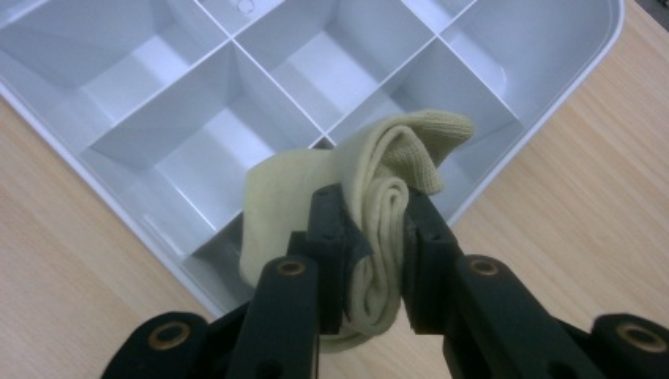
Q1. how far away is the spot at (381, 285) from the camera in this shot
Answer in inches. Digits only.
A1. 3.2

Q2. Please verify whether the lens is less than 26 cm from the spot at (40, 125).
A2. yep

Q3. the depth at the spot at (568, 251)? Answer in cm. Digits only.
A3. 22.7

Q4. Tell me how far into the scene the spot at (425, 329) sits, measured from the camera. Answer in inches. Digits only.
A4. 3.0

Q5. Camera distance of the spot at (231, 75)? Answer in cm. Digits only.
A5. 17.9

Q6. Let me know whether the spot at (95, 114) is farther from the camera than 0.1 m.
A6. yep

